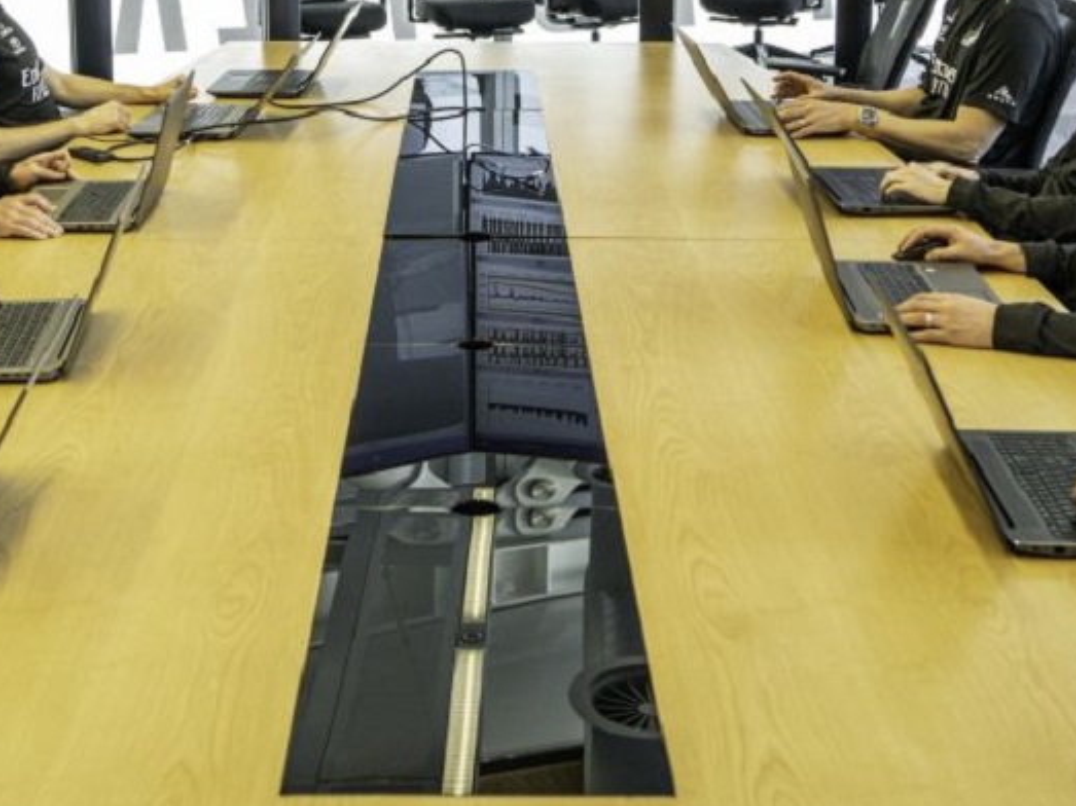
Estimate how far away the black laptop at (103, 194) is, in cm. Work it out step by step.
Opposite edges: (41, 198), (190, 93)
Real size: about 31.2 cm
Size in pixels = sqrt((190 - 41)^2 + (198 - 93)^2) = 182 px
Focal length: about 1890 px
Depth = focal length * real size / size in pixels = 1890 * 31.2 / 182 = 324.0 cm
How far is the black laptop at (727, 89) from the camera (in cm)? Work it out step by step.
Opposite edges: (687, 30), (759, 136)
Real size: about 26.8 cm
Size in pixels = sqrt((759 - 687)^2 + (136 - 30)^2) = 128 px
Depth = focal length * real size / size in pixels = 1890 * 26.8 / 128 = 395.7 cm
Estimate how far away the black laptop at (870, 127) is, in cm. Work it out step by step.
Opposite edges: (774, 118), (982, 127)
Real size: about 36.5 cm
Size in pixels = sqrt((982 - 774)^2 + (127 - 118)^2) = 208 px
Depth = focal length * real size / size in pixels = 1890 * 36.5 / 208 = 331.7 cm
